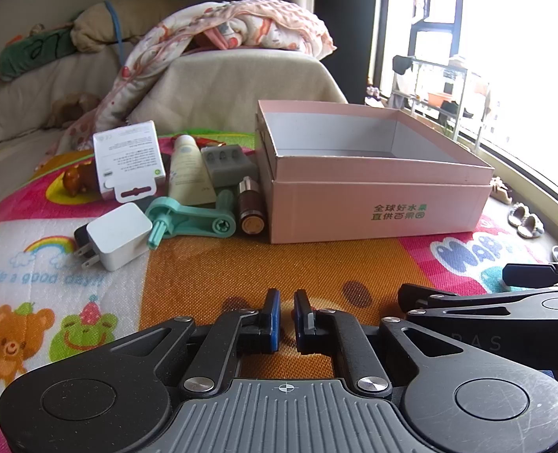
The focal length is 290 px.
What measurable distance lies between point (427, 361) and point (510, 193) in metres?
2.13

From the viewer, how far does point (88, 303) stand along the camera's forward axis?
0.511 ft

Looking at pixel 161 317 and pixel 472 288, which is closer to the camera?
pixel 161 317

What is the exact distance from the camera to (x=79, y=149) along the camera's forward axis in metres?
0.45

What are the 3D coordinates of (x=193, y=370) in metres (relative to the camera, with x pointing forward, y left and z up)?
(0.065, 0.022, -0.036)

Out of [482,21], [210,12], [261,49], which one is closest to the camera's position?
[210,12]

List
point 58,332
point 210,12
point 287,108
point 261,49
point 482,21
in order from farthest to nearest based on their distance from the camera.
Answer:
point 482,21 > point 261,49 > point 210,12 > point 287,108 > point 58,332

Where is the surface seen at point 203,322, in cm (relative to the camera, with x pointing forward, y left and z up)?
(15.6, 4.3, -5.4)

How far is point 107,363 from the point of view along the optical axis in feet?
0.20

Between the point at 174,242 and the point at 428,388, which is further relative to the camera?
the point at 174,242

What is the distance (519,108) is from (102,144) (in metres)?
2.51

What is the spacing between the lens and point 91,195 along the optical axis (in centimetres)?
26.6

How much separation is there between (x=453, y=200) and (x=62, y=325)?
30.2 cm

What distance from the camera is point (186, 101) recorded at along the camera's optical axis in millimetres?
416

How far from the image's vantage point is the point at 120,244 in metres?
0.17

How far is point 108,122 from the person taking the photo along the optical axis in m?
0.43

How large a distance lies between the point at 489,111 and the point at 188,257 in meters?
2.28

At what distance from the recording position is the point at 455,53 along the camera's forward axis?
1865 mm

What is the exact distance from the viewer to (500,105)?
5.553ft

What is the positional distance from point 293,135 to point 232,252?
0.21 m

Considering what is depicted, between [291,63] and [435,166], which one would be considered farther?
[291,63]

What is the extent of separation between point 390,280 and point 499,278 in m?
0.11

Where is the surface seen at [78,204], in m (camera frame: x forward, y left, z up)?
(0.250, 0.205, 0.023)
